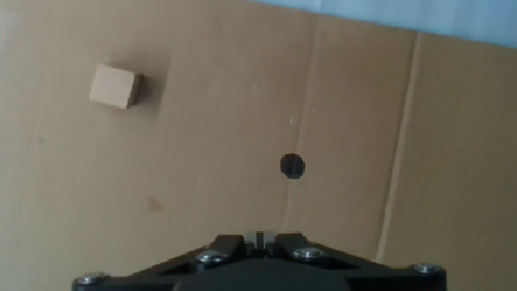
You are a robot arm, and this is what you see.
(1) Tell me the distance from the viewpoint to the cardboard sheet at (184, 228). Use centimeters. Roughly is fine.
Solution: 45
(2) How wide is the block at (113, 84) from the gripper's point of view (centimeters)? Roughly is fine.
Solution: 3
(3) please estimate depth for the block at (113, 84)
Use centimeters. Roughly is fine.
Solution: 43
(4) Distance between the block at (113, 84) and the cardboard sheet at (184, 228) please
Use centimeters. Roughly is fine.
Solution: 14
